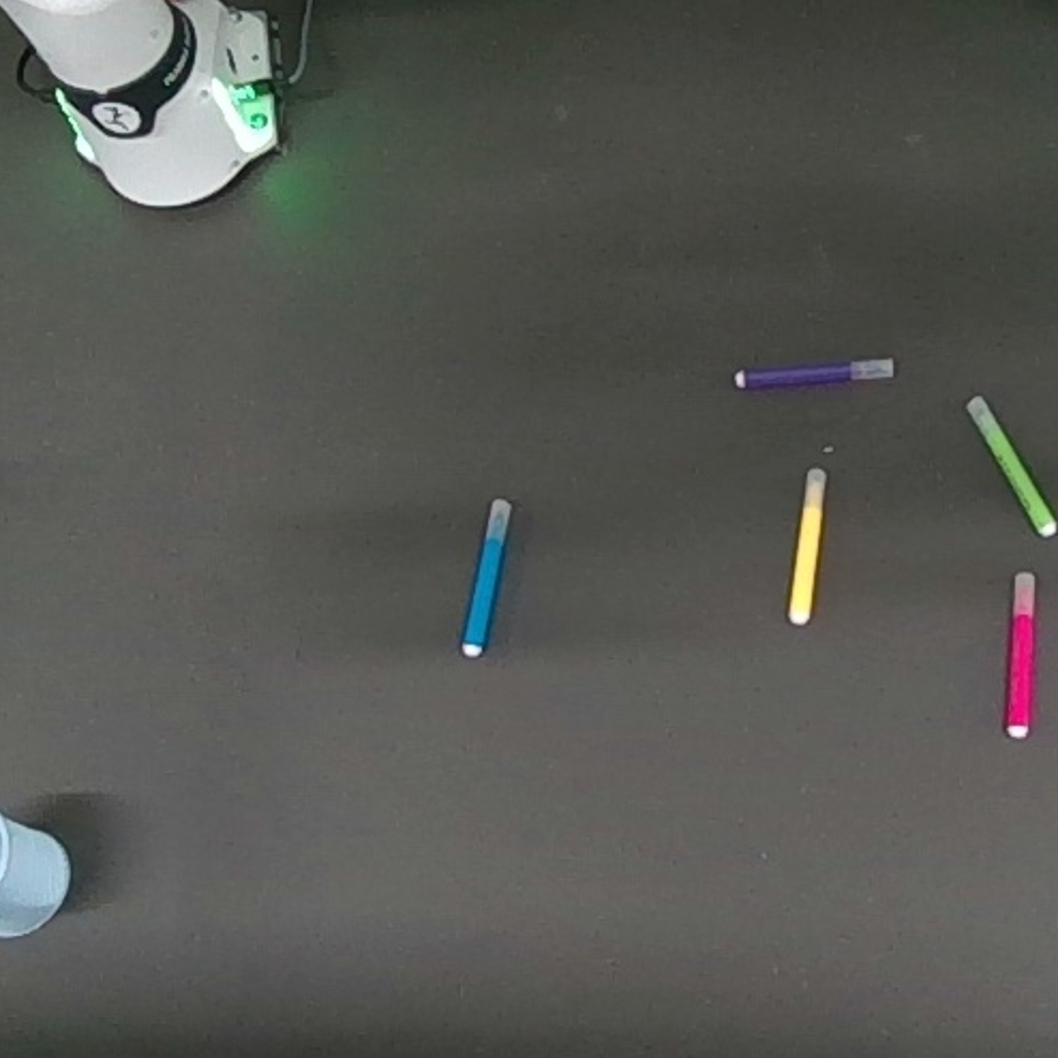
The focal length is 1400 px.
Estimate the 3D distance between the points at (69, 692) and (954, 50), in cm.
94.8
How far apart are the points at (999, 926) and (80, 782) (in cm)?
70.6
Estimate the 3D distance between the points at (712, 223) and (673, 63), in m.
0.181
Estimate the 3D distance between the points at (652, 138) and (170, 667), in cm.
62.1
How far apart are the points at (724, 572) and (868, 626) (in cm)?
12.3
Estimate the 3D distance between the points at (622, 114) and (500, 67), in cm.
13.3
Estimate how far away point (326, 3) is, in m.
1.332
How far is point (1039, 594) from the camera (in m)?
1.101
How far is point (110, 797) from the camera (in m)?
1.074
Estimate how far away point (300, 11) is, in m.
1.327
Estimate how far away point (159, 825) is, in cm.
106.3
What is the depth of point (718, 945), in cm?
102.2
